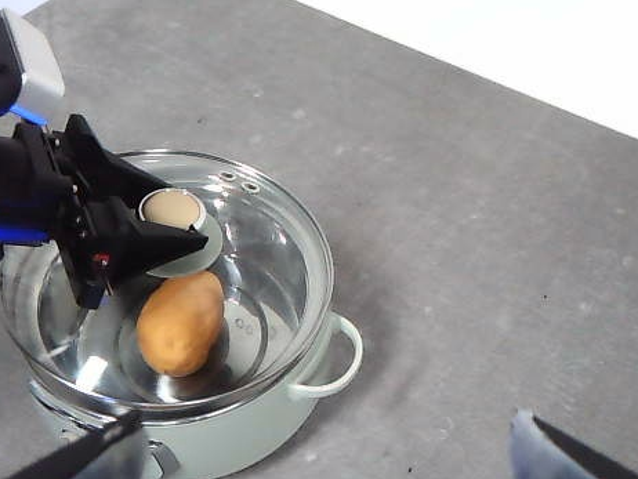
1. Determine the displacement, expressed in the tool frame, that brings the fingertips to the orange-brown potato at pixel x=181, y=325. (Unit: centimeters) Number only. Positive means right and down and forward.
(-11.6, 12.0, 33.6)
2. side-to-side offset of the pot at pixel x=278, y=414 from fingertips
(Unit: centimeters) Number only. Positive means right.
-3.8
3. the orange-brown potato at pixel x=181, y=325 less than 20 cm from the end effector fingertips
No.
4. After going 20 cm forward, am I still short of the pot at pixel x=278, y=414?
Yes.
